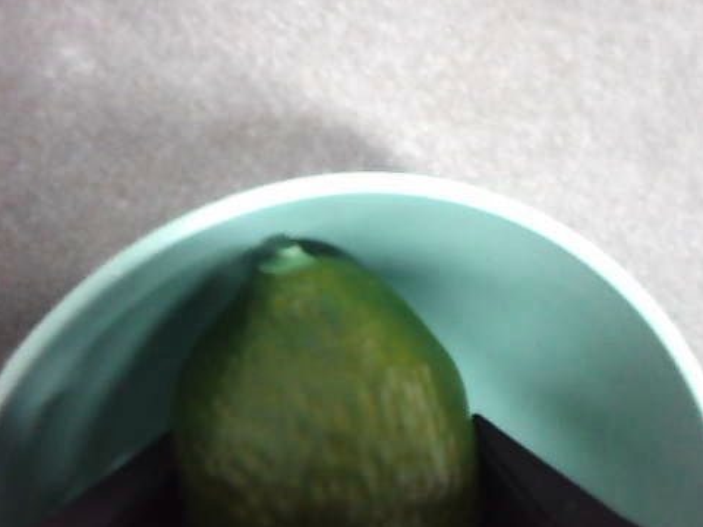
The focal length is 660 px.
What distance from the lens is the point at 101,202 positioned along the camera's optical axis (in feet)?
0.479

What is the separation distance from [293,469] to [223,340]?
0.077 ft

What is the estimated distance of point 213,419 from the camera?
92mm

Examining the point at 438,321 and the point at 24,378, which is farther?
the point at 438,321

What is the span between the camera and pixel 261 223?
0.100 metres

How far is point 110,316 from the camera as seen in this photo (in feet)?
0.327

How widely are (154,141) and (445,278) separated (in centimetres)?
7.2

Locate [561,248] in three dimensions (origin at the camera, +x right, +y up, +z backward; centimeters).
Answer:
(3.3, 0.2, -10.5)

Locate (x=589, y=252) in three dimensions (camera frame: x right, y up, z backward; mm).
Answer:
(37, 2, -106)

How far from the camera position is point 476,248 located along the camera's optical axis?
0.379 ft

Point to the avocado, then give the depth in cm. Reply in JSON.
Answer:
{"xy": [325, 431], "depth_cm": 8.7}

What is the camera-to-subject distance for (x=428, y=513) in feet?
0.289

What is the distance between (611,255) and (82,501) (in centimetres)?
13.3

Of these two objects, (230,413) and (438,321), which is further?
(438,321)

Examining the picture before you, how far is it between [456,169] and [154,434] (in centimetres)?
9.2

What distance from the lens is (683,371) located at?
10.7 centimetres

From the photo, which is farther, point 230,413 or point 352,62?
point 352,62

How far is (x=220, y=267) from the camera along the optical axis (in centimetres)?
11.0
